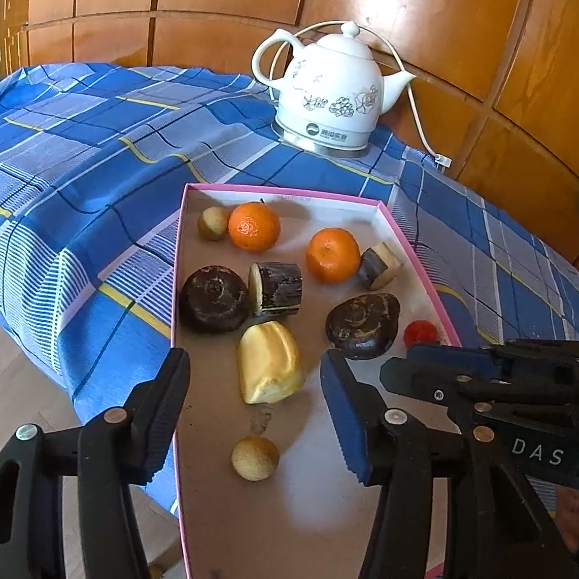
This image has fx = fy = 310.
If a gripper can open just wide enough to grasp the dark round fruit at x=212, y=303, can it open wide enough to grasp the small brown fruit at x=254, y=456?
yes

From one position equally far from both, which of the small brown fruit at x=254, y=456 or the dark round fruit at x=212, y=303 would only fit entirely in the frame at a wider zoom?
the dark round fruit

Suppose a leash fixed at the camera lets a toy go as far as the dark round fruit at x=212, y=303 at most. Could the toy get to the white kettle at x=333, y=90?
no

With two side-by-side cameras at this spot, which would have the smaller pixel offset between views: the white kettle at x=333, y=90 or the small brown fruit at x=254, y=456?
the white kettle

A bar sliding in from the right side of the image would reach which one last, the white kettle at x=333, y=90 or the red tomato at x=421, y=330?
the white kettle

Suppose the red tomato at x=421, y=330 is centered in the frame; which way should the camera turn to center the white kettle at x=333, y=90 instead, left or right?
left

